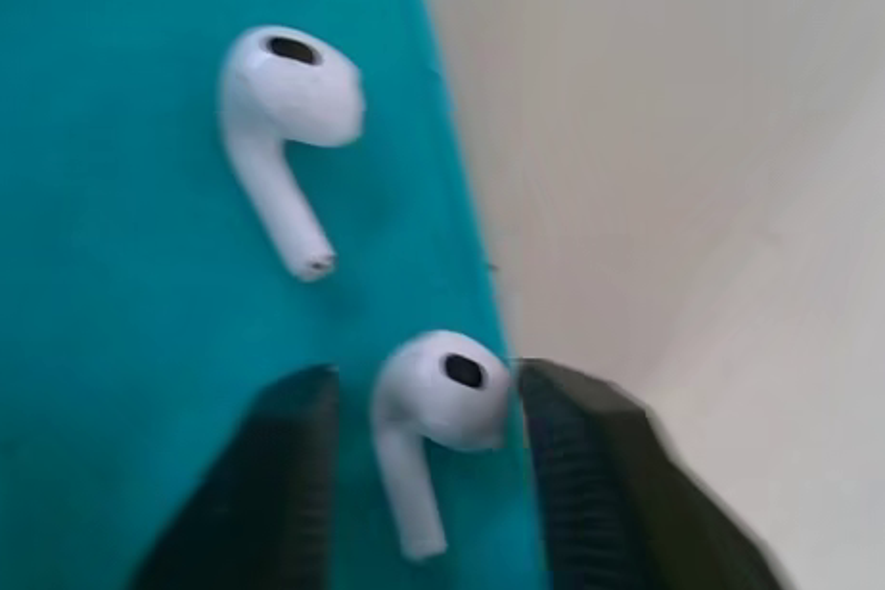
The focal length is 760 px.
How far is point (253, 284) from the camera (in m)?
0.106
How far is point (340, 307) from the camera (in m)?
0.106
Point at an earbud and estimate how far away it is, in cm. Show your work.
Location: (292, 87)
Opposite edges: (292, 29), (292, 272)
Size in the image = 272 - 29 = 243 px
Actual size ~ 3.1 cm
Distance = focal length * actual size / size in the image = 760 * 3.1 / 243 = 9.7 cm
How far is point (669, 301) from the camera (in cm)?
11.6
